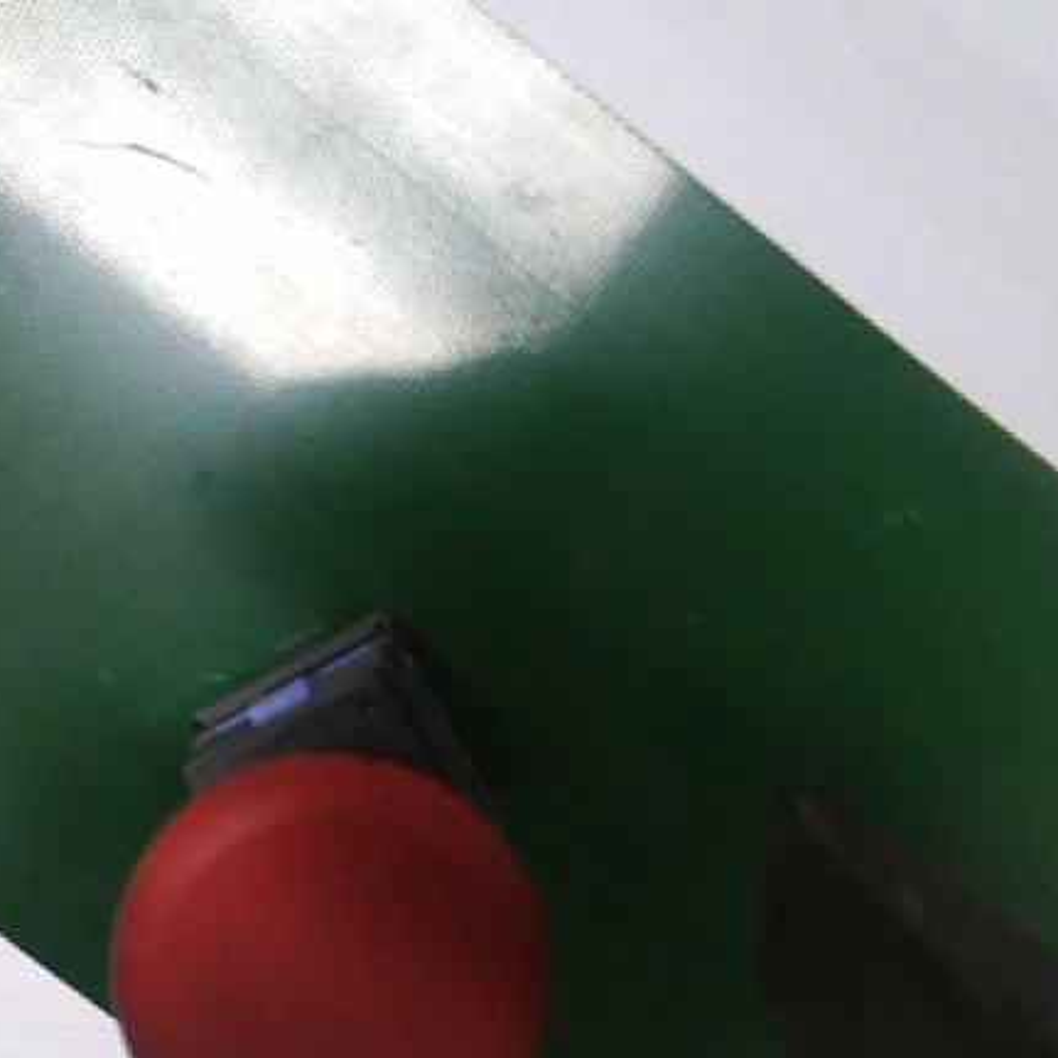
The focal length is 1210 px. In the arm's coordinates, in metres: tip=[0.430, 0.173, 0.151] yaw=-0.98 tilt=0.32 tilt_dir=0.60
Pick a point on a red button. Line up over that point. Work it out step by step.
Red button: pixel (332, 970)
Spot straight below the gripper: (396, 892)
Gap right in the image ~ -0.006 m
Gap up in the image ~ -0.005 m
Image right, in the arm's axes = (cos(yaw), sin(yaw)) = (cos(-0.98), sin(-0.98)) = (0.557, -0.830)
Image up, in the arm's axes = (-sin(yaw), cos(yaw)) = (0.830, 0.557)
Move = gap right * image right + gap up * image up = -0.006 * (0.557, -0.830) + (-0.005) * (0.830, 0.557) = (-0.007, 0.002) m
Goal = tip + move = (0.430, 0.173) + (-0.007, 0.002) = (0.423, 0.175) m
Distance to move = sqrt((-0.007)**2 + 0.002**2) = 0.007 m
Lined up before moving (within 0.02 m)? 0.007 < 0.02, so yes
